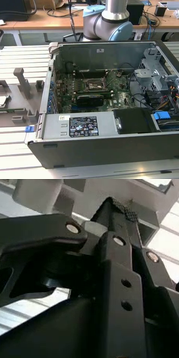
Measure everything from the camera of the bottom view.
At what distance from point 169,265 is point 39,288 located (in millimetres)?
338

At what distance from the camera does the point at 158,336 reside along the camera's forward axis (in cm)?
9.3

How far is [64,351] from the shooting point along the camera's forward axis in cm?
7.5

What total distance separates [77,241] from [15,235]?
2.4 centimetres

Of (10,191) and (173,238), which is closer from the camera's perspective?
(10,191)

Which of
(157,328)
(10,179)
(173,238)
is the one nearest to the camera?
(157,328)

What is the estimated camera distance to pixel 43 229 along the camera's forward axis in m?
0.106

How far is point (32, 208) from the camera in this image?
0.724ft

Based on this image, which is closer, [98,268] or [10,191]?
[98,268]

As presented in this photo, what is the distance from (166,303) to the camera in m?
0.100

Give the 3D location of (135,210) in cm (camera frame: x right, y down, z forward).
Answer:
(5.2, -6.6, 34.7)

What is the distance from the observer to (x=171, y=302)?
9.9cm

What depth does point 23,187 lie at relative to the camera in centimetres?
20.9

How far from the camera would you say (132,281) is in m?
0.100

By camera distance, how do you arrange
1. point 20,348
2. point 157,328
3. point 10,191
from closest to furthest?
1. point 20,348
2. point 157,328
3. point 10,191

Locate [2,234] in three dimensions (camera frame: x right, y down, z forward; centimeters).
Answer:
(-2.7, -1.0, 9.4)

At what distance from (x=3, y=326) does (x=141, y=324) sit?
457 millimetres

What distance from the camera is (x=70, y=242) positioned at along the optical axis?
10.9 cm

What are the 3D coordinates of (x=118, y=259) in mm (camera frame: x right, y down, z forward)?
(10, -3, 111)

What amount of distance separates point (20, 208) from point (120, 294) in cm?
31.8

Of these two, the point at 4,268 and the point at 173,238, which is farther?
the point at 173,238

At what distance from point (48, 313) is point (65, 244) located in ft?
0.106

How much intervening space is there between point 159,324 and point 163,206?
289 mm
